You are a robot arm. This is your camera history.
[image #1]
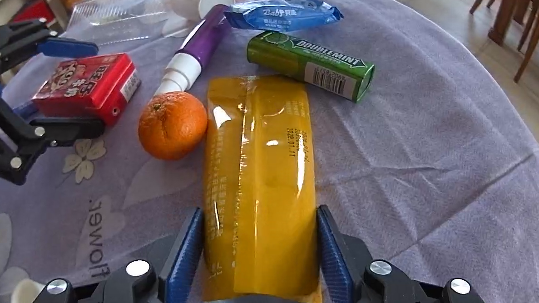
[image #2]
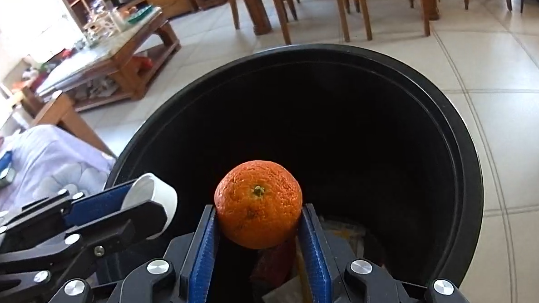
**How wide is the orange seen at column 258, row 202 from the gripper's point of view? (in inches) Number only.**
1.5

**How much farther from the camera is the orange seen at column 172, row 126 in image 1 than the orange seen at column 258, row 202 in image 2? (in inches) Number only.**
0.8

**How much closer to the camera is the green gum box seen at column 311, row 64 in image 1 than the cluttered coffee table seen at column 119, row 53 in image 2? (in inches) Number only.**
63.6

